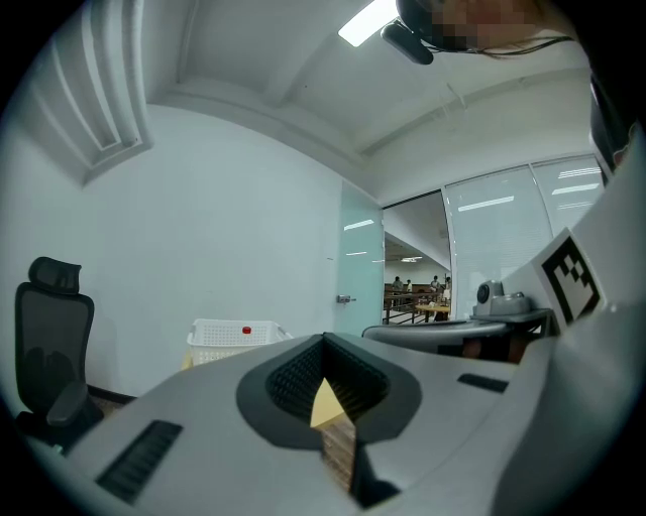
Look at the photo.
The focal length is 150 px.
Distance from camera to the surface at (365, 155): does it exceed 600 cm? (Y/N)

N

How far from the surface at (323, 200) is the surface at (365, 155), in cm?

approx. 163 cm

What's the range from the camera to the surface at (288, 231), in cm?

approx. 132 cm

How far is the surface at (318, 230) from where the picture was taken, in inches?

approx. 60 in

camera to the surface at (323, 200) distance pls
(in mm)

approx. 1586 mm

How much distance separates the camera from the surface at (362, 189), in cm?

approx. 216 cm

